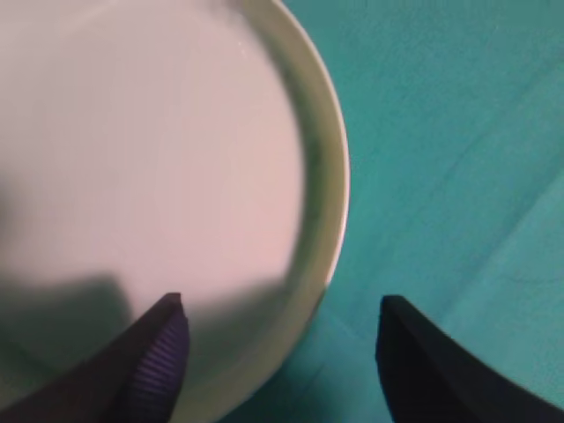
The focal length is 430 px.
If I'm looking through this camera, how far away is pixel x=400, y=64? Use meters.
0.196
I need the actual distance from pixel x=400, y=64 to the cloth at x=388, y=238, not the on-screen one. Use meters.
0.078
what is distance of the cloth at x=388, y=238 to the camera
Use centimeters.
18.5
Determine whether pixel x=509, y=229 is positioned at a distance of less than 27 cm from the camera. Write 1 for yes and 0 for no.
1
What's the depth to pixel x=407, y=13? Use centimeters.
19.9
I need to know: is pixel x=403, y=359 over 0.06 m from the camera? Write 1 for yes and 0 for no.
1
